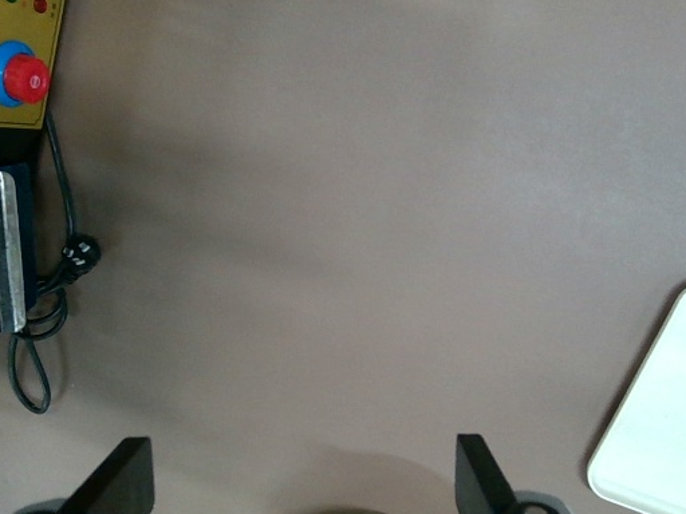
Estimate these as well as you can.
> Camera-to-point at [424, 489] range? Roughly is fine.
About 56 centimetres
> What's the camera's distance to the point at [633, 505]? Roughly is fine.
About 55 centimetres
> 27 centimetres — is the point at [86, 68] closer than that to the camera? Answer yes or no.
No
